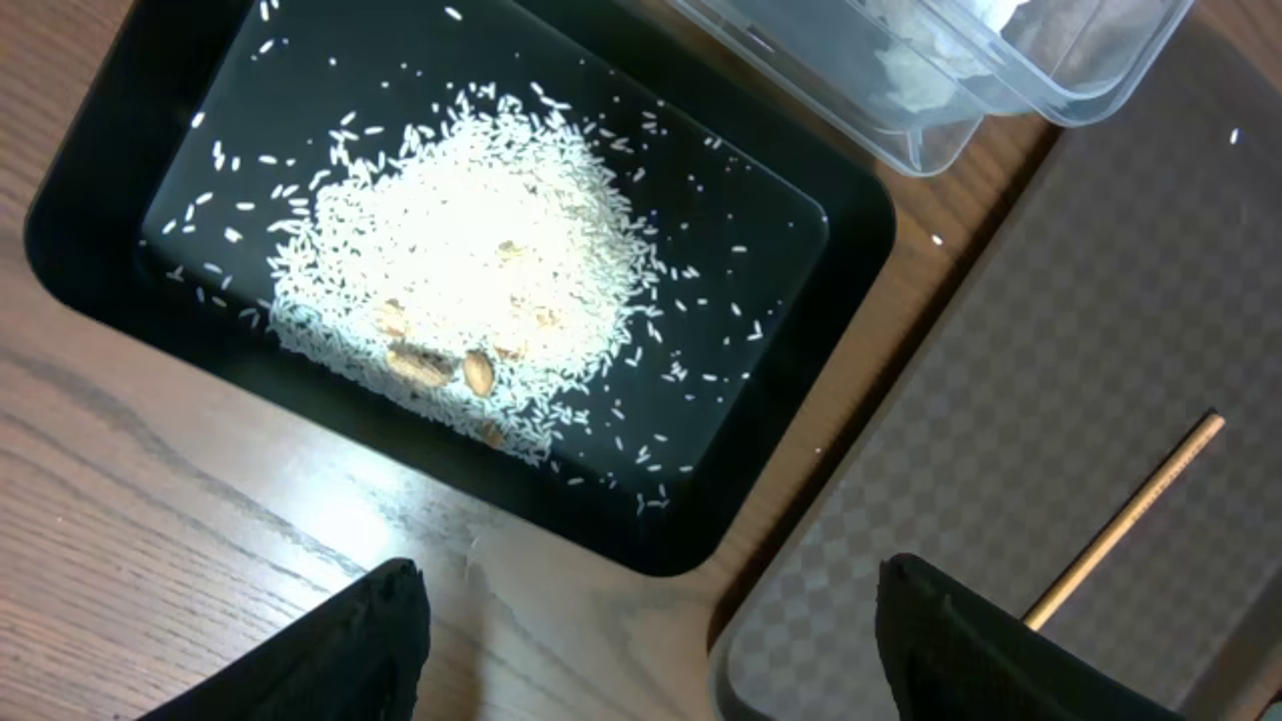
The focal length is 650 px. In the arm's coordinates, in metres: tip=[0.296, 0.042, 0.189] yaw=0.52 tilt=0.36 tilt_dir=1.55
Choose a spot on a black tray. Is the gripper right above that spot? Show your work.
Black tray: pixel (808, 211)
Going straight down, the gripper lands at: (558, 374)
Error right in the picture ≈ 0.112 m
Error up in the picture ≈ 0.073 m
Picture right, in the arm's axes = (cos(yaw), sin(yaw)) = (cos(0.52), sin(0.52)) = (0.868, 0.497)
Picture up, in the arm's axes = (-sin(yaw), cos(yaw)) = (-0.497, 0.868)
Move = error right × picture right + error up × picture up = 0.112 × (0.868, 0.497) + 0.073 × (-0.497, 0.868) = (0.061, 0.119) m
Target = tip + move = (0.296, 0.042) + (0.061, 0.119) = (0.357, 0.161) m
Length of the move = √(0.061² + 0.119²) = 0.134 m
Lined up (within 0.02 m)? 0.134 ≥ 0.02, so no
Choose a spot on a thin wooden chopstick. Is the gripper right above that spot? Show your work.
Thin wooden chopstick: pixel (1204, 431)
Going straight down, the gripper lands at: (558, 374)
Error right in the picture ≈ 0.349 m
Error up in the picture ≈ -0.038 m
Picture right, in the arm's axes = (cos(yaw), sin(yaw)) = (cos(0.52), sin(0.52)) = (0.868, 0.497)
Picture up, in the arm's axes = (-sin(yaw), cos(yaw)) = (-0.497, 0.868)
Move = error right × picture right + error up × picture up = 0.349 × (0.868, 0.497) + (-0.038) × (-0.497, 0.868) = (0.322, 0.140) m
Target = tip + move = (0.296, 0.042) + (0.322, 0.140) = (0.618, 0.182) m
Length of the move = √(0.322² + 0.140²) = 0.351 m
Lined up (within 0.02 m)? 0.351 ≥ 0.02, so no
